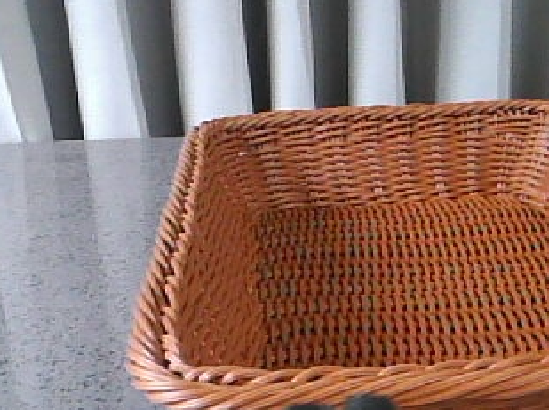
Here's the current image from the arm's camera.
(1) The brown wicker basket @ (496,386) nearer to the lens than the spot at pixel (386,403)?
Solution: No
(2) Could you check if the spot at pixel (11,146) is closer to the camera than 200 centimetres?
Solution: Yes
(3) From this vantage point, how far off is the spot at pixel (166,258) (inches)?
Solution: 13.3 inches
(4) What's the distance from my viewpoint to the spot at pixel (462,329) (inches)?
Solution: 15.1 inches
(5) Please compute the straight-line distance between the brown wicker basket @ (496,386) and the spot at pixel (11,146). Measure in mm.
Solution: 609 millimetres
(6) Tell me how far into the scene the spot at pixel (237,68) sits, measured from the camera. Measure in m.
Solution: 0.774 metres
